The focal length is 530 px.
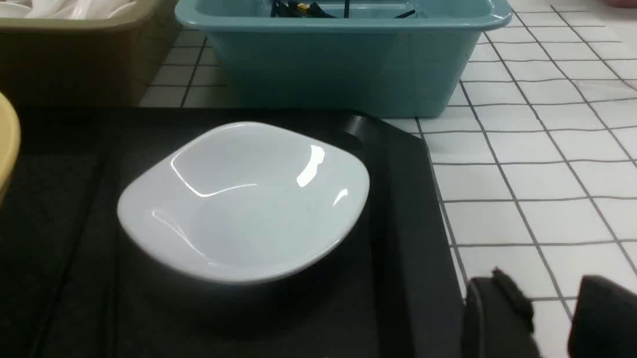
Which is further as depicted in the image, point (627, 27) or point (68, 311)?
point (627, 27)

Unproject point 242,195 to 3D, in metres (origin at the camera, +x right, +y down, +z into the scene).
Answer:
(-0.048, 0.010, 0.337)

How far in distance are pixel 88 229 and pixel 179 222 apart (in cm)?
6.2

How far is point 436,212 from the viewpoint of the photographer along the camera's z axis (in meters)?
0.289

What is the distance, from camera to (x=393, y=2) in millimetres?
599

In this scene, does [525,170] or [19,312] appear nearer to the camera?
[19,312]

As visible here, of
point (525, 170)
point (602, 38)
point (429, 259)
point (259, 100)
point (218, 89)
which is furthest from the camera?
point (602, 38)

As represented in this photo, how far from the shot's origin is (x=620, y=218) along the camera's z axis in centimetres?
32.1

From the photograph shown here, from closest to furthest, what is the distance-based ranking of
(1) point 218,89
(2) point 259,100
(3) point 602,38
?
(2) point 259,100 → (1) point 218,89 → (3) point 602,38

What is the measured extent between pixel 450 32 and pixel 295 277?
0.601 ft

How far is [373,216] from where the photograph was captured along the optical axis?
32.5cm

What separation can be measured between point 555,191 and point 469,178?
0.055m

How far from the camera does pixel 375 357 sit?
0.250 meters

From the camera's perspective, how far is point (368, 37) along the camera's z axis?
35.2 cm

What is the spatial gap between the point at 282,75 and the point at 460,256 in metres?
0.183

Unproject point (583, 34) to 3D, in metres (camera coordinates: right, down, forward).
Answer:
(0.274, -0.150, 0.536)

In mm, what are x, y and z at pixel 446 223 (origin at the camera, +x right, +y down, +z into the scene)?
(80, 28, 325)

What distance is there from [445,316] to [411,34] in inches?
7.65

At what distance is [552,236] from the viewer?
31.2cm

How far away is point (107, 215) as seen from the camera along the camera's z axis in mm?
338

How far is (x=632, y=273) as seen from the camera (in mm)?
286

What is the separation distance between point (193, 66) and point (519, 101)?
296mm

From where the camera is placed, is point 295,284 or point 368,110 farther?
point 368,110
